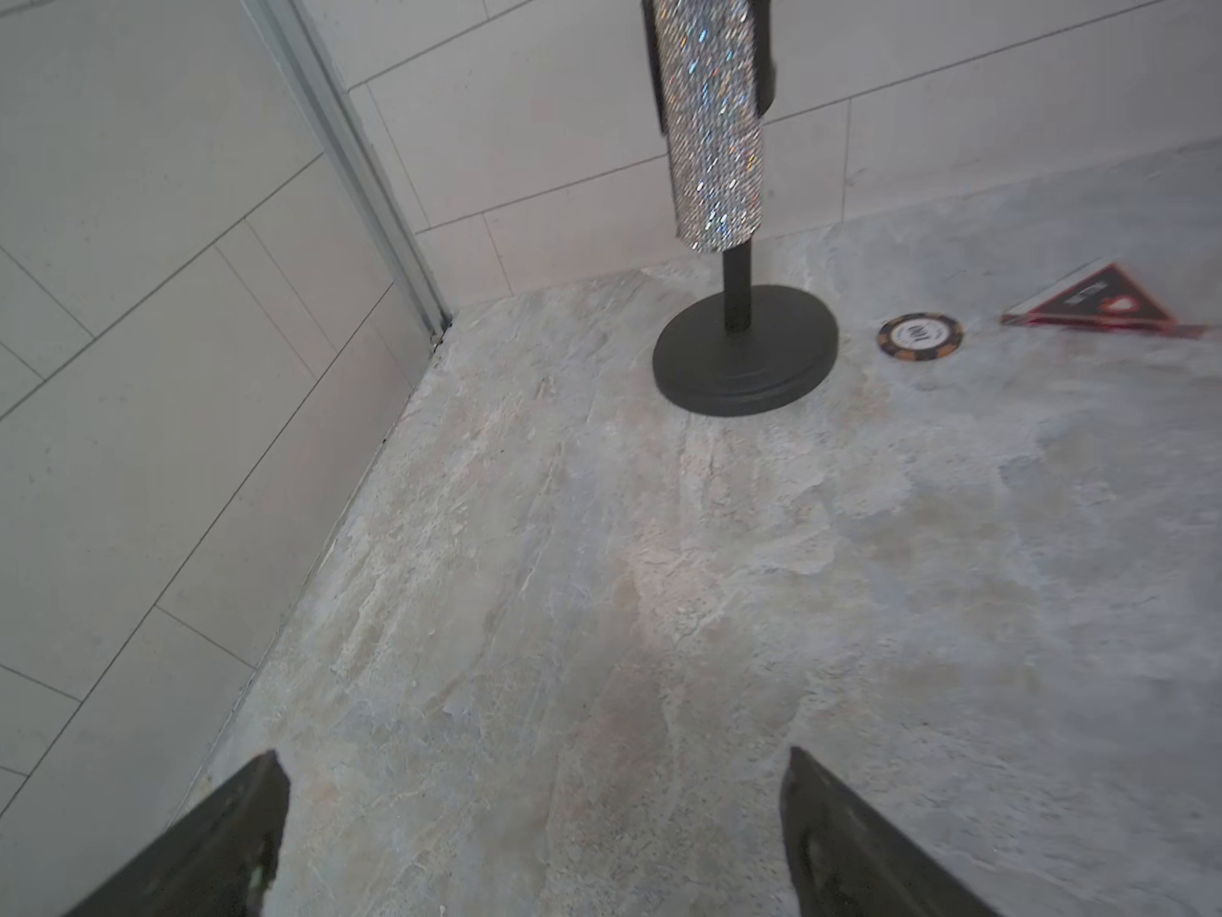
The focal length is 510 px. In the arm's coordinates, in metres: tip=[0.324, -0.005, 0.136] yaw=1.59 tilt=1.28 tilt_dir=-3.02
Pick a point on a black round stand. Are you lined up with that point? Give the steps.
Black round stand: at (742, 348)
Where the gripper would land if it went straight down: (659, 890)
Error right in the picture ≈ 0.097 m
Error up in the picture ≈ 0.246 m
Picture right, in the arm's axes = (cos(yaw), sin(yaw)) = (cos(1.59), sin(1.59)) = (-0.019, 1.000)
Picture up, in the arm's axes = (-sin(yaw), cos(yaw)) = (-1.000, -0.019)
Move = error right × picture right + error up × picture up = 0.097 × (-0.019, 1.000) + 0.246 × (-1.000, -0.019) = (-0.248, 0.092) m
Target = tip + move = (0.324, -0.005) + (-0.248, 0.092) = (0.076, 0.087) m
Length of the move = √((-0.248)² + 0.092²) = 0.265 m
Lined up (within 0.02 m)? 0.265 ≥ 0.02, so no
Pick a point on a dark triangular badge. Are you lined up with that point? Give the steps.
Dark triangular badge: at (1093, 305)
Where the gripper would land if it went straight down: (659, 890)
Error right in the picture ≈ 0.261 m
Error up in the picture ≈ 0.212 m
Picture right, in the arm's axes = (cos(yaw), sin(yaw)) = (cos(1.59), sin(1.59)) = (-0.019, 1.000)
Picture up, in the arm's axes = (-sin(yaw), cos(yaw)) = (-1.000, -0.019)
Move = error right × picture right + error up × picture up = 0.261 × (-0.019, 1.000) + 0.212 × (-1.000, -0.019) = (-0.217, 0.257) m
Target = tip + move = (0.324, -0.005) + (-0.217, 0.257) = (0.107, 0.252) m
Length of the move = √((-0.217)² + 0.257²) = 0.336 m
Lined up (within 0.02 m)? 0.336 ≥ 0.02, so no
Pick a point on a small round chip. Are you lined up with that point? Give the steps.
Small round chip: at (920, 336)
Where the gripper would land if it went straight down: (659, 890)
Error right in the picture ≈ 0.187 m
Error up in the picture ≈ 0.223 m
Picture right, in the arm's axes = (cos(yaw), sin(yaw)) = (cos(1.59), sin(1.59)) = (-0.019, 1.000)
Picture up, in the arm's axes = (-sin(yaw), cos(yaw)) = (-1.000, -0.019)
Move = error right × picture right + error up × picture up = 0.187 × (-0.019, 1.000) + 0.223 × (-1.000, -0.019) = (-0.227, 0.183) m
Target = tip + move = (0.324, -0.005) + (-0.227, 0.183) = (0.097, 0.178) m
Length of the move = √((-0.227)² + 0.183²) = 0.292 m
Lined up (within 0.02 m)? 0.292 ≥ 0.02, so no
